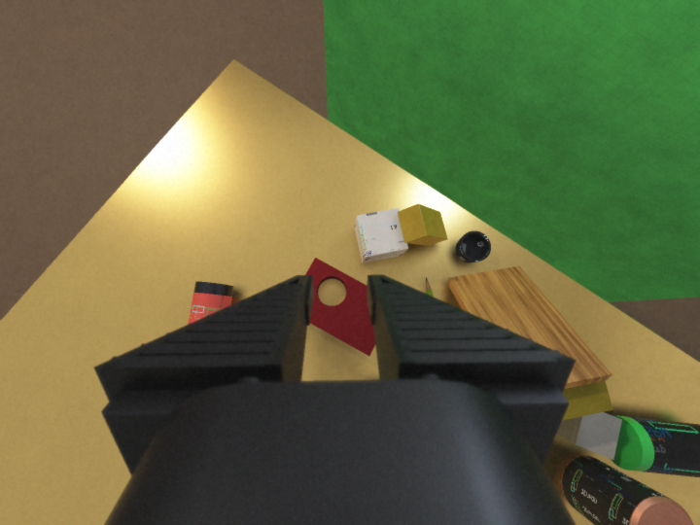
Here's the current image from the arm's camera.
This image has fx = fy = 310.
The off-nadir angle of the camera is 10°.
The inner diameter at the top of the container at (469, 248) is 41 mm.
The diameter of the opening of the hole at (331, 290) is 42 mm.
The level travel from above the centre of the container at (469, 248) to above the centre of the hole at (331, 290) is 223 mm.
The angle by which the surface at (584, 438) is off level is 0°.
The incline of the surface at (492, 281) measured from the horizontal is 39°.
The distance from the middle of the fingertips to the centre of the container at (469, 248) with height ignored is 226 mm.
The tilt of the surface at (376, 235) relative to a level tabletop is 0°.
